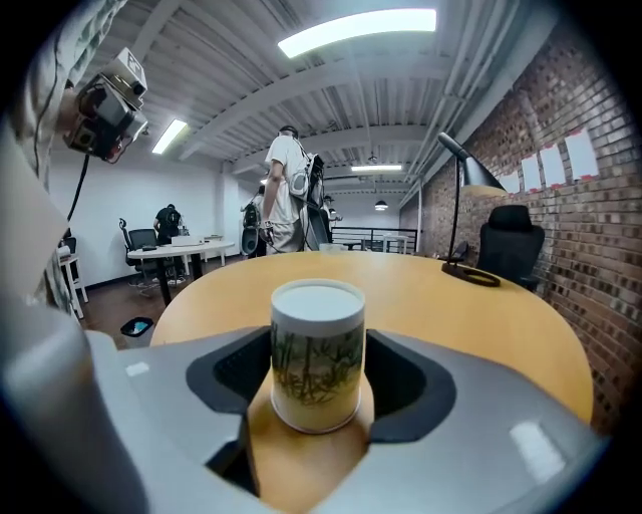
How far from the upside-down cup located at (317, 356) is pixel (254, 209)? Spell it out.

Two hundred fifty-five centimetres

How far from pixel (395, 183) is pixel (395, 338)? Spell it out.

Five hundred fifty-six centimetres

How far from pixel (271, 351) is pixel (203, 158)? Spell it out.

Four hundred eighty-four centimetres

How far from pixel (276, 143) is pixel (233, 225)? Spell it out.

Three hundred eighty-six centimetres

Could you estimate how far the upside-down cup located at (317, 356) is from the camera? Spell it out.

Eight centimetres

What is the depth value of pixel (254, 209)? Spell it out.

Two hundred twenty-five centimetres

Compare pixel (203, 158) with pixel (271, 351): which one is closer to the camera?

Pixel (271, 351)

